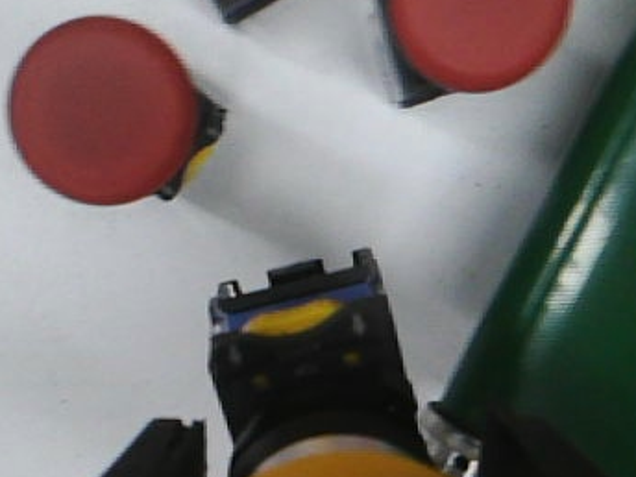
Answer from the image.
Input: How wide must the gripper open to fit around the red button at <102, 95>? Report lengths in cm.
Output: That'd be about 3.8 cm.
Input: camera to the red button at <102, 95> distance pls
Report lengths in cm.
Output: The depth is 18.6 cm.
